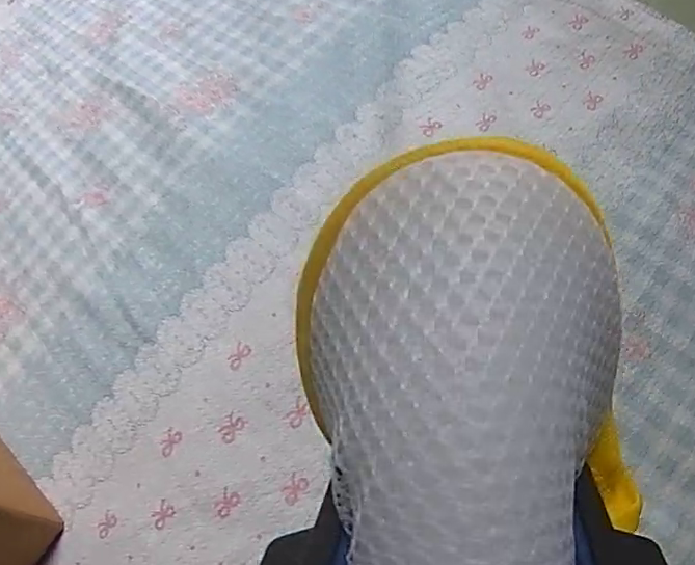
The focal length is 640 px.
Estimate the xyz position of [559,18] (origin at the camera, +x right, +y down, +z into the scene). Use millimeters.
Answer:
(153, -203, 434)

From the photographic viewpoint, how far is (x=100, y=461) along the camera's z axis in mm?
340

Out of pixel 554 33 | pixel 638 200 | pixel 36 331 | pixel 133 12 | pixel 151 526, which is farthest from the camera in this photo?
pixel 133 12

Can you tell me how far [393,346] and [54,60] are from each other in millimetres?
552

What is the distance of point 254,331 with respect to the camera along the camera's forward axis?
0.357m

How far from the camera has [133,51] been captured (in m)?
0.499

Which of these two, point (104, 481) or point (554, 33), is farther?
point (554, 33)

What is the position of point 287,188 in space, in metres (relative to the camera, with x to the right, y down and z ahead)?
(-0.039, -0.059, 0.400)

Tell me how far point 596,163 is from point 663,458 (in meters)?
0.187

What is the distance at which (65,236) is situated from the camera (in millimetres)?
417

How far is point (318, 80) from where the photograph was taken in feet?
1.457

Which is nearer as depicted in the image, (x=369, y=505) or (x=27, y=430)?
(x=369, y=505)

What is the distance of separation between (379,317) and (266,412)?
0.248 m

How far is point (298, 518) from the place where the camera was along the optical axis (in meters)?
0.305

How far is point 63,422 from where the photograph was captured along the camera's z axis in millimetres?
355

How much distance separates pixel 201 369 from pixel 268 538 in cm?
10.3

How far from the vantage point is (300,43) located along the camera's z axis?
18.36 inches

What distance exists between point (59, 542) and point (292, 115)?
31.0 cm

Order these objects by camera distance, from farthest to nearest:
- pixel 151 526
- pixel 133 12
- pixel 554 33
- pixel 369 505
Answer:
1. pixel 133 12
2. pixel 554 33
3. pixel 151 526
4. pixel 369 505

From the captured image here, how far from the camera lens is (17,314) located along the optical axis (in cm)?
39.7

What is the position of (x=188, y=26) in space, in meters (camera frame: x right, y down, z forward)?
(-0.141, -0.217, 0.503)

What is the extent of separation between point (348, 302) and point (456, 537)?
4.2cm

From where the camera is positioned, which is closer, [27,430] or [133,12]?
[27,430]
